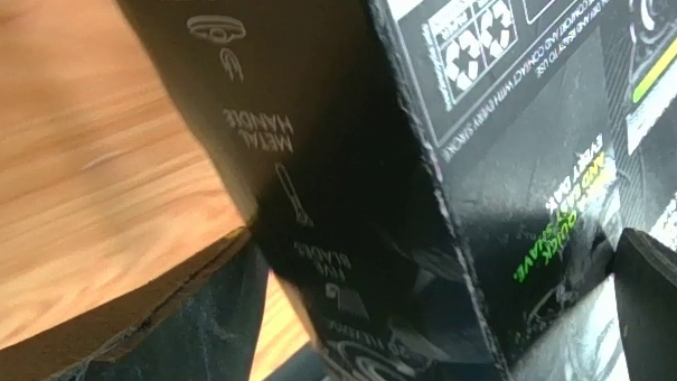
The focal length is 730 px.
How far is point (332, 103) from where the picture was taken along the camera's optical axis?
9.8cm

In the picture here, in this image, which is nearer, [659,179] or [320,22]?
[320,22]

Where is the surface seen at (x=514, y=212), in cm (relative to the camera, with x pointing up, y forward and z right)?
(-0.3, 11.0, 2.7)

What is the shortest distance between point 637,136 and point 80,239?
0.643 ft

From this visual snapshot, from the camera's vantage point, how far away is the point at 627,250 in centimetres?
13.0

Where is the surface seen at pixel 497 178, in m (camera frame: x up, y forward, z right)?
(0.002, 0.105, 0.024)

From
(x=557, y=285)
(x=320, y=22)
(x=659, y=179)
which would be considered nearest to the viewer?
(x=320, y=22)

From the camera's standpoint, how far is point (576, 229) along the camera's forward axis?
0.12m

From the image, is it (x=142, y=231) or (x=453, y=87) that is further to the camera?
(x=142, y=231)

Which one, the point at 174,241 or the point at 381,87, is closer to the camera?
the point at 381,87

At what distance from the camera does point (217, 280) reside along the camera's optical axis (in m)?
0.12

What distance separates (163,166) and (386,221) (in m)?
0.20

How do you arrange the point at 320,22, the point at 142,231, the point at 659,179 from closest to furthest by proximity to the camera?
the point at 320,22
the point at 659,179
the point at 142,231

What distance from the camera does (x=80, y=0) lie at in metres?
0.26

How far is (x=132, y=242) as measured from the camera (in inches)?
11.02

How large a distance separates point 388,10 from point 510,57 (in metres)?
0.03

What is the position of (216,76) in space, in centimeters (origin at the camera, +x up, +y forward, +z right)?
(1.7, 10.9, -1.7)

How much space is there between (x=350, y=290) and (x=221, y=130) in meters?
0.03

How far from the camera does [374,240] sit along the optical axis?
112 mm

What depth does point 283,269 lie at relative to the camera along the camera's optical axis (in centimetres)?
13.4

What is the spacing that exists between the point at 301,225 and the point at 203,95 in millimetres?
26

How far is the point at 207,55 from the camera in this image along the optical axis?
0.11m

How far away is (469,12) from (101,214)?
0.20 metres
